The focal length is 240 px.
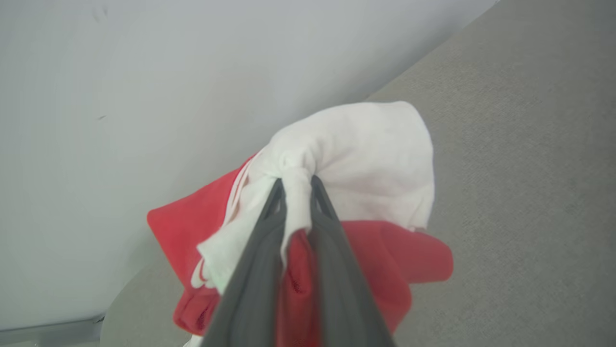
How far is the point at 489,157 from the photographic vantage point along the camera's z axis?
0.988 feet

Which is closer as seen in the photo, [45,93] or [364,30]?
[45,93]

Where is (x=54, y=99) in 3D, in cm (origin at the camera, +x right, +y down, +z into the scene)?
(-31.5, -8.3, 27.7)

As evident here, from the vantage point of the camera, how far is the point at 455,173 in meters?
0.30

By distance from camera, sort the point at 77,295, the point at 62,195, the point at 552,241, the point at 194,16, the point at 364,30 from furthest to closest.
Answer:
the point at 77,295, the point at 364,30, the point at 62,195, the point at 194,16, the point at 552,241

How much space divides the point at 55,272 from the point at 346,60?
0.78 metres

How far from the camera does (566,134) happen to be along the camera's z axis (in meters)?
0.29

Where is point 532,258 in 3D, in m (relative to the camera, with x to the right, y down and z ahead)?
(0.246, 0.101, 0.243)

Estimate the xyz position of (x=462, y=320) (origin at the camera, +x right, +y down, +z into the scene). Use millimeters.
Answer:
(162, 161, 234)

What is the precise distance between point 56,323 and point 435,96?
3.530 ft

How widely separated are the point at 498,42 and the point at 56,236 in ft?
2.88

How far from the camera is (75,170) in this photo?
35.4 centimetres

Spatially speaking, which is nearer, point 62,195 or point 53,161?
point 53,161

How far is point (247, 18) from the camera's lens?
339mm

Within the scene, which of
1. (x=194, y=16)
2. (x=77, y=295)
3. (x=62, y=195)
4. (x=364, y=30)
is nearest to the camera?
(x=194, y=16)

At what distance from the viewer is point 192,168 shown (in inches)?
19.07

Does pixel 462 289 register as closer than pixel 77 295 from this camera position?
Yes

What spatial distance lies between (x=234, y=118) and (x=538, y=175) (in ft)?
1.55

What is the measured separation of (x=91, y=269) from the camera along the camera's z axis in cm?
53.0

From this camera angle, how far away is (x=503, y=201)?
274 millimetres

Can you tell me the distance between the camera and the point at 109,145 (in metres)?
0.36

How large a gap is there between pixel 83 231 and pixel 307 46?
0.56 metres

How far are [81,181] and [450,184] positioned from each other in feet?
1.83
